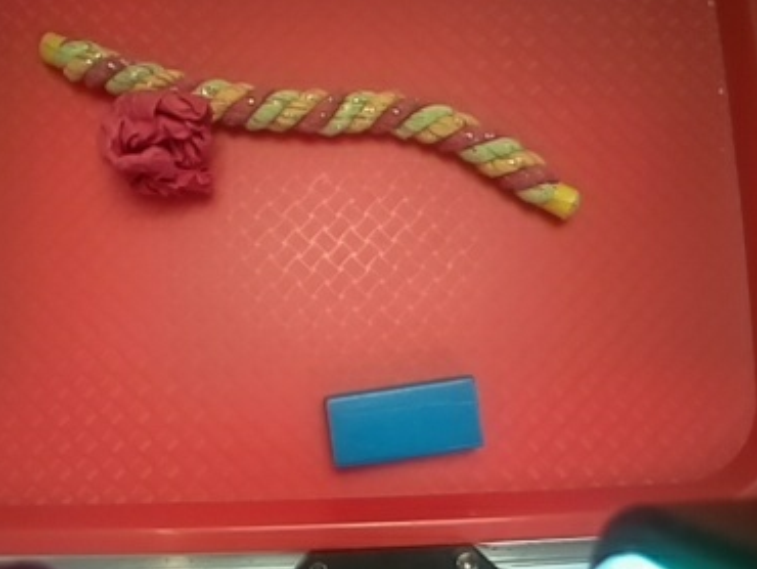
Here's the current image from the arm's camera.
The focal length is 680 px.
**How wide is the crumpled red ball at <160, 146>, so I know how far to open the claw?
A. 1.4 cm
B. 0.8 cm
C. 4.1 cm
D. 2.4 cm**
C. 4.1 cm

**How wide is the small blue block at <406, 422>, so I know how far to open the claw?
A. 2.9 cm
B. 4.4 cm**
A. 2.9 cm

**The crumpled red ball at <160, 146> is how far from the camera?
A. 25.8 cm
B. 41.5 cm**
A. 25.8 cm

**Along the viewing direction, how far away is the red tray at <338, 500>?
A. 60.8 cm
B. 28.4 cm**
B. 28.4 cm

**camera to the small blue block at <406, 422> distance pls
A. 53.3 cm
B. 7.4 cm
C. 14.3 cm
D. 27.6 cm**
D. 27.6 cm

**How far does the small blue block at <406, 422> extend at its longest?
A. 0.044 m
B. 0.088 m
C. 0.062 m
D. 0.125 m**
C. 0.062 m

